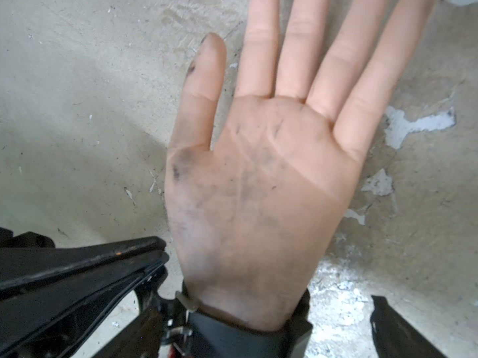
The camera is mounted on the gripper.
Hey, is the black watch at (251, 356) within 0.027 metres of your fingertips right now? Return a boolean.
true
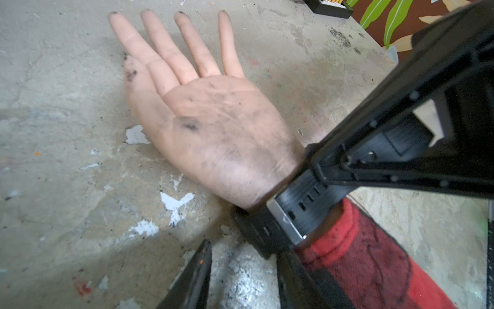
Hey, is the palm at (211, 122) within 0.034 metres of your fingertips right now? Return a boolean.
false
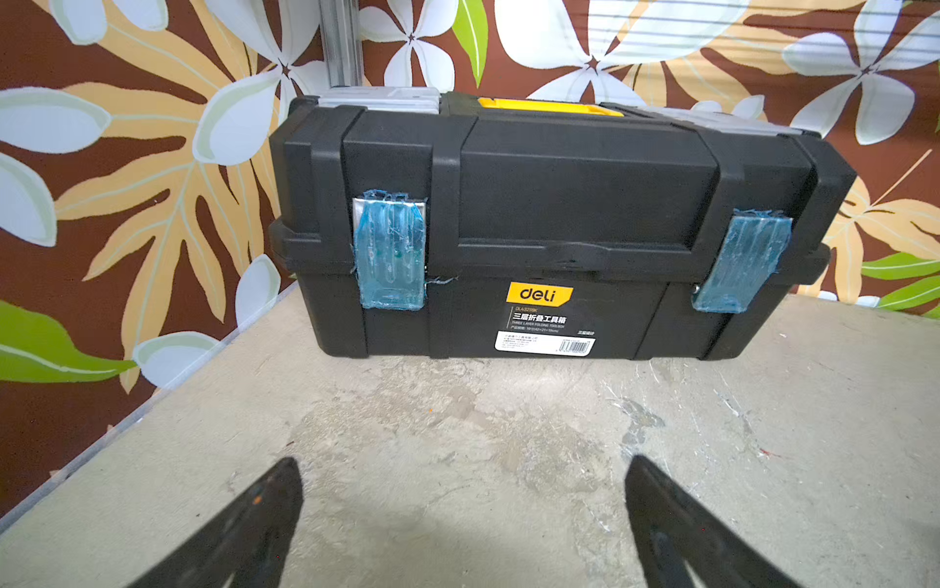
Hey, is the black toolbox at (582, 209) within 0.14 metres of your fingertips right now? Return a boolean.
false
